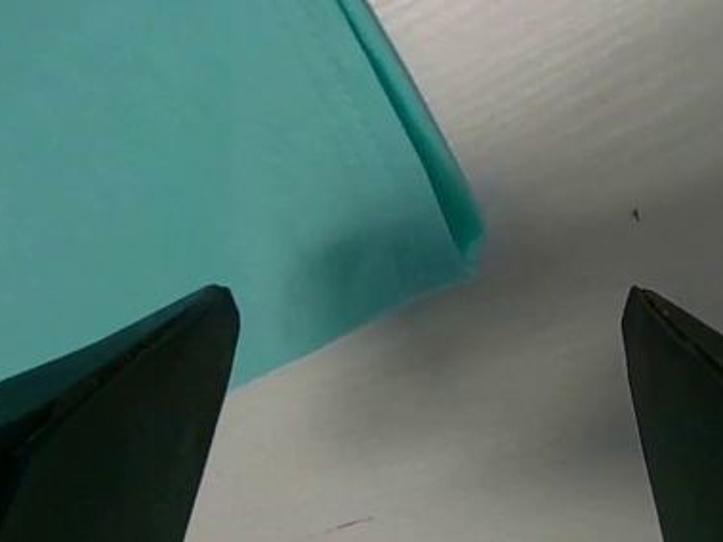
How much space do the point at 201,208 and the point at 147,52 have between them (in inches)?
1.54

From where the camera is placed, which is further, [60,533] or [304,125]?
[304,125]

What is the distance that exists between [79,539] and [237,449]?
0.123 meters

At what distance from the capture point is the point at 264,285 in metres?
0.194

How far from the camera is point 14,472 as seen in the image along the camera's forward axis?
84 mm

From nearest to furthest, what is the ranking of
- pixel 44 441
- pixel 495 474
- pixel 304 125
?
pixel 44 441 → pixel 304 125 → pixel 495 474

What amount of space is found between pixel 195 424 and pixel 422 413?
0.074 meters

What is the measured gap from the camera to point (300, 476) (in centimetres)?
21.7

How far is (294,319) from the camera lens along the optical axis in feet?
0.641

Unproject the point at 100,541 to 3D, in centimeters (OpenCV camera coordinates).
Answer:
(-3.3, 3.5, 10.4)

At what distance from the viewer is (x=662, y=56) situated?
0.140 m

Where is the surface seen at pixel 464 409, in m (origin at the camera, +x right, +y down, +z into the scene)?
(0.026, 0.035, 0.190)

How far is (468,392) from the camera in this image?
7.37 inches

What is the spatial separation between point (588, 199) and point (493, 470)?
0.257 ft

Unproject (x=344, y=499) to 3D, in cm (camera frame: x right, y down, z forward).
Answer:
(-0.4, 6.4, 21.5)

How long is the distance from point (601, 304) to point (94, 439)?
11.0 centimetres

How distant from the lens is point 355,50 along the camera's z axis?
0.528 ft

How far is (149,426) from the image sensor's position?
0.385 ft

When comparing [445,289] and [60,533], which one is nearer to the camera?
[60,533]

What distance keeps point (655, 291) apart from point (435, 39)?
2.88 inches

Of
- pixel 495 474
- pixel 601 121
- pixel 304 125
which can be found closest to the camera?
pixel 601 121

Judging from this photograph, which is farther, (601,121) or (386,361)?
(386,361)

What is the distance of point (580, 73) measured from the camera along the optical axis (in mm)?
147
